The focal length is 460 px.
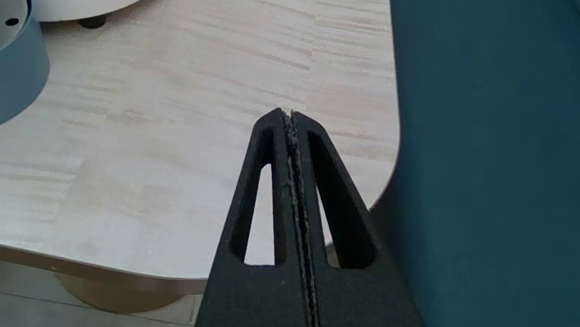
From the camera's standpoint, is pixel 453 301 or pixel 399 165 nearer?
pixel 453 301

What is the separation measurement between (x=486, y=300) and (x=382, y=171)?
16.01 inches

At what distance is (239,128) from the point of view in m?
0.30

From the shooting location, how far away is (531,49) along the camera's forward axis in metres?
0.99

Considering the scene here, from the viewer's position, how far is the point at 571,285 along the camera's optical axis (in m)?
0.66

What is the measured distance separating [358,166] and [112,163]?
156 mm

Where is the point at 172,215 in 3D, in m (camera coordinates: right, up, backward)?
(-0.067, -0.029, -0.255)

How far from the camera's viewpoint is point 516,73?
0.93 m

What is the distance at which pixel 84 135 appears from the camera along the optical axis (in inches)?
10.88

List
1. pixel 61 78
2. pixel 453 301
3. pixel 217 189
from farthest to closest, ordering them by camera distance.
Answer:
pixel 453 301 > pixel 61 78 > pixel 217 189

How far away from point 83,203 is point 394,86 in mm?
242

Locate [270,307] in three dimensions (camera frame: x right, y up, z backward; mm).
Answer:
(-3, -23, -75)

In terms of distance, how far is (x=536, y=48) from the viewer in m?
1.00

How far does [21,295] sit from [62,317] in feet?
0.39

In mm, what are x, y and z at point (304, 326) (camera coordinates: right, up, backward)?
(2, -25, -72)

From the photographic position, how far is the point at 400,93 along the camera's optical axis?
2.735 feet

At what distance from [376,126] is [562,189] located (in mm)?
575

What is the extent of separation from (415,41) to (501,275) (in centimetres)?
49.7

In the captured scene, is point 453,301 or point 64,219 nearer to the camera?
point 64,219

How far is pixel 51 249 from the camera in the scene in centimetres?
22.8

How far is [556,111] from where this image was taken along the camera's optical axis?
883 mm

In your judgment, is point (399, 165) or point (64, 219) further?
point (399, 165)

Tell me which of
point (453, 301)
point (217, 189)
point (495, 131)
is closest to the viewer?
point (217, 189)
